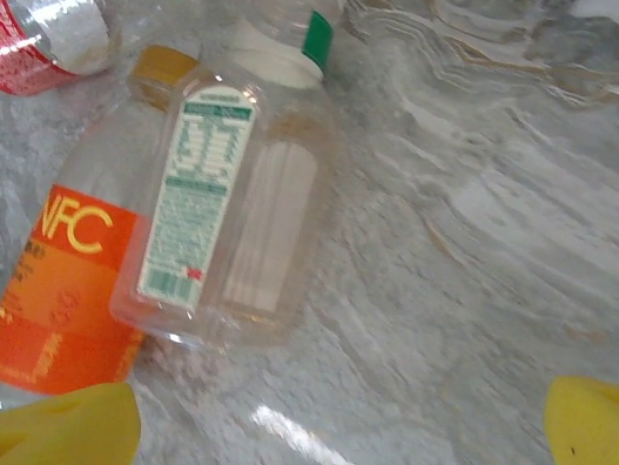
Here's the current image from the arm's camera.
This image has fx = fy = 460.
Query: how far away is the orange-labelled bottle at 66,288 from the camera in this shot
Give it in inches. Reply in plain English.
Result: 7 inches, roughly.
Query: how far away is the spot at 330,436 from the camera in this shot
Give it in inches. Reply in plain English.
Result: 7 inches, roughly.
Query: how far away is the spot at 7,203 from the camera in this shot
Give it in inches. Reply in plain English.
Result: 11 inches, roughly.
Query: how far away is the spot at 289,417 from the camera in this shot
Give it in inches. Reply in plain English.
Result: 8 inches, roughly.
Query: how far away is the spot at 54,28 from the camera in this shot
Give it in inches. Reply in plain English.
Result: 9 inches, roughly.
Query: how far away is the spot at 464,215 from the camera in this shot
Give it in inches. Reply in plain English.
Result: 7 inches, roughly.
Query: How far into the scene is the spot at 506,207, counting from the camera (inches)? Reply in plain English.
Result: 7 inches or so.
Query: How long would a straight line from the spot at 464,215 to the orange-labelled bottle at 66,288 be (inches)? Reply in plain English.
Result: ~6 inches
